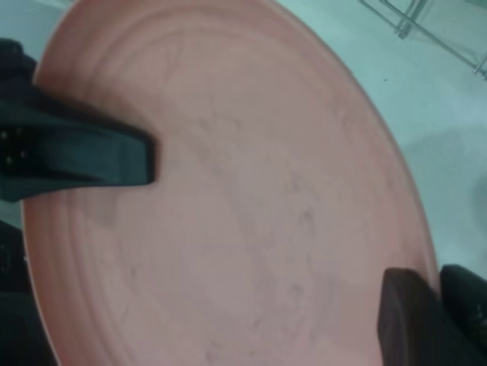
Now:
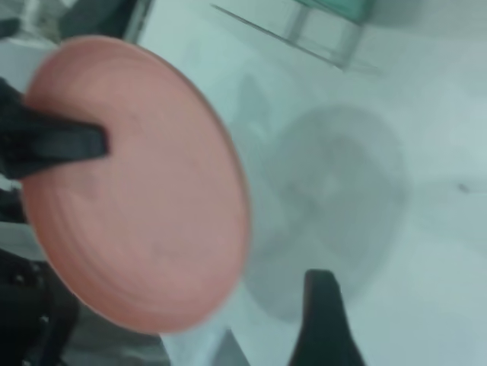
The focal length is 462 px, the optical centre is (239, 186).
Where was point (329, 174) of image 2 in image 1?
[483, 230]
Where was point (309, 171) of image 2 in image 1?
[447, 219]
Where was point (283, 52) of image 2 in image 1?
[412, 53]
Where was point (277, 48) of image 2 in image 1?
[403, 46]
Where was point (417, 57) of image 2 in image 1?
out of view
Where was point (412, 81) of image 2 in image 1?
out of view
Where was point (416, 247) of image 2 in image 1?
out of view
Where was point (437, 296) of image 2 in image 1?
out of view
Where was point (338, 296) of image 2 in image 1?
on the gripper
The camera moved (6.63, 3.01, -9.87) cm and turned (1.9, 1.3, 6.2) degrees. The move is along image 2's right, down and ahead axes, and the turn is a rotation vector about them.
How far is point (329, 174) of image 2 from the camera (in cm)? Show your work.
In image 1: (483, 230)
Lens distortion: small
Corrected for the turn = (483, 230) rotated by (-1.9, -1.3, -6.2) degrees = (475, 219)
Disparity in x = 475 − 329 = 146 px
Pixels from centre = 475 − 239 = 236 px
Depth = (focal length × move right − pixels from centre × move ahead) ÷ disparity = (462 × 6.63 − 236 × (-9.87)) ÷ 146 = (3063.06 − (-2329.32)) ÷ 146 = 5392.38 ÷ 146 = 36.9 cm
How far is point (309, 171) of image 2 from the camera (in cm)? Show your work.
In image 1: (447, 219)
Lens distortion: small
Corrected for the turn = (447, 219) rotated by (-1.9, -1.3, -6.2) degrees = (438, 212)
Disparity in x = 438 − 309 = 129 px
Pixels from centre = 438 − 239 = 199 px
Depth = (focal length × move right − pixels from centre × move ahead) ÷ disparity = (462 × 6.63 − 199 × (-9.87)) ÷ 129 = (3063.06 − (-1964.13)) ÷ 129 = 5027.19 ÷ 129 = 39.0 cm
